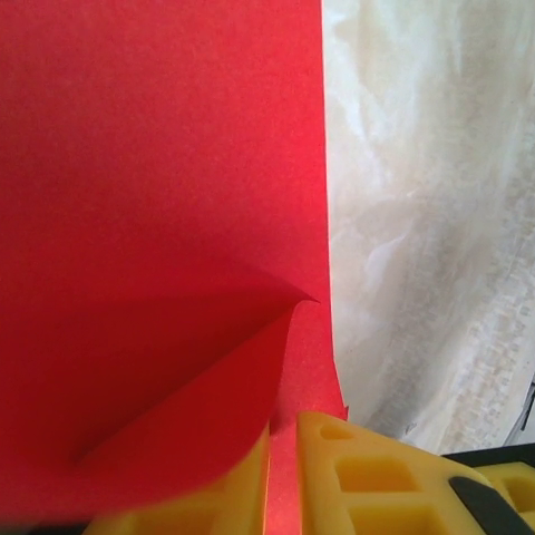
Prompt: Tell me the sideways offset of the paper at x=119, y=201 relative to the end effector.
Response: 22 mm left.

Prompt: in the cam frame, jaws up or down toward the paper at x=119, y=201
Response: Up.

